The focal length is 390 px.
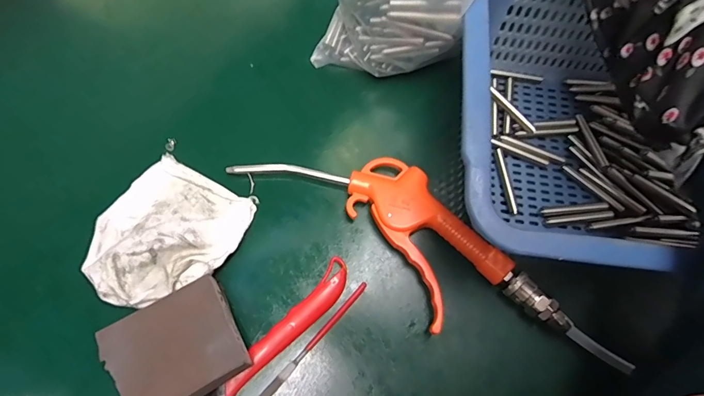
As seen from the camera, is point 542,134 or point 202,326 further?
point 542,134

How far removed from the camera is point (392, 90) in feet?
1.274

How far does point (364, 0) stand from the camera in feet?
0.974

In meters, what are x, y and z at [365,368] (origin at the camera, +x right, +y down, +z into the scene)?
(0.010, 0.125, 0.285)

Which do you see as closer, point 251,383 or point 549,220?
point 251,383

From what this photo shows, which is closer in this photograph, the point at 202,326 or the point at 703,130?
the point at 703,130

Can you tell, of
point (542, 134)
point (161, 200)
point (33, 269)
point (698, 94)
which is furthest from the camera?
point (33, 269)

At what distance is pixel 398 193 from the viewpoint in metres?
0.310

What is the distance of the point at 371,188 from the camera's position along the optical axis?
0.310m

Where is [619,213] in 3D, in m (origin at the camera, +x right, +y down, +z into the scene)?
(0.223, 0.013, 0.324)

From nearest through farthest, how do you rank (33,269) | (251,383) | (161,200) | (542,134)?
1. (251,383)
2. (161,200)
3. (542,134)
4. (33,269)

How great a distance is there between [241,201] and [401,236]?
0.132 m

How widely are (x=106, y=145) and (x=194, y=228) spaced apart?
764 millimetres

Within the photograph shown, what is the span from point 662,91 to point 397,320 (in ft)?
0.724

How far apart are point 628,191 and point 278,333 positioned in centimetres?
30.6

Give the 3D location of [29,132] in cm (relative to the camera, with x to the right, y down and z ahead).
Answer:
(-65.0, -13.1, 78.2)

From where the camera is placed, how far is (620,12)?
254mm

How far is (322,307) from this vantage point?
28.5 centimetres

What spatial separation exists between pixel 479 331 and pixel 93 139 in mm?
916

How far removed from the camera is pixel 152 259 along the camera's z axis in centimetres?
28.0

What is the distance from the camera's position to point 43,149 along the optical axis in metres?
0.803

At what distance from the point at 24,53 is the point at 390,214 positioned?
0.841 metres

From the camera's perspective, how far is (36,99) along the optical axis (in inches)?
30.67
